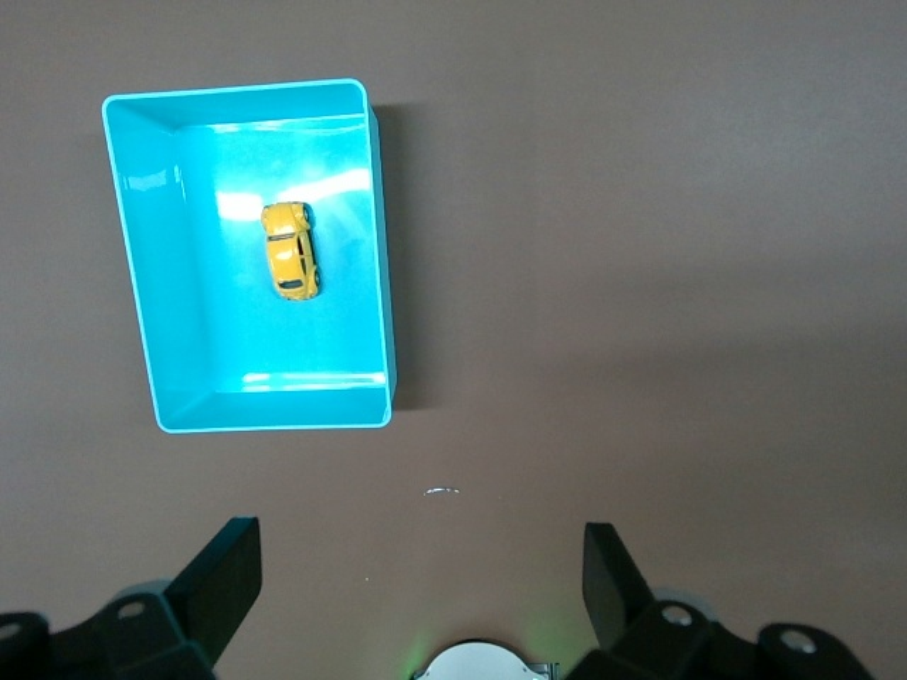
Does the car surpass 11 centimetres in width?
Nope.
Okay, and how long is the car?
10.2 centimetres.
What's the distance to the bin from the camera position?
53.2 centimetres.
